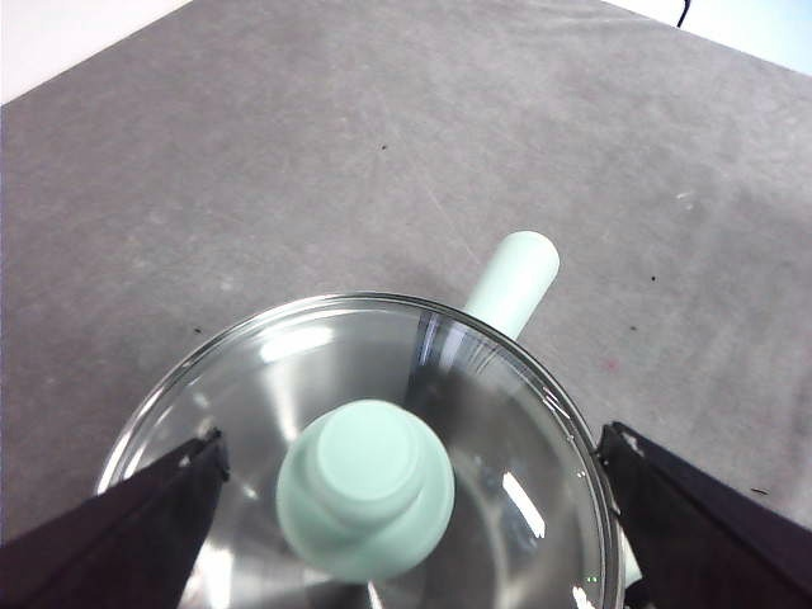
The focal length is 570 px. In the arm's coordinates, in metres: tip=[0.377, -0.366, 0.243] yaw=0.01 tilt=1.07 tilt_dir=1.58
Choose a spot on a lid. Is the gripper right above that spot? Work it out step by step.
Lid: pixel (528, 539)
Where the gripper would land: (418, 497)
Offset right in the picture ~ 0.035 m
Offset up in the picture ~ 0.004 m
Picture right, in the arm's axes = (cos(yaw), sin(yaw)) = (cos(0.01), sin(0.01)) = (1.000, 0.010)
Picture up, in the arm's axes = (-sin(yaw), cos(yaw)) = (-0.010, 1.000)
Move = offset right * picture right + offset up * picture up = 0.035 * (1.000, 0.010) + 0.004 * (-0.010, 1.000) = (0.035, 0.004) m
Target = tip + move = (0.377, -0.366) + (0.035, 0.004) = (0.412, -0.362) m
Distance to move = sqrt(0.035**2 + 0.004**2) = 0.035 m
Lined up (within 0.02 m)? 0.035 >= 0.02, so no
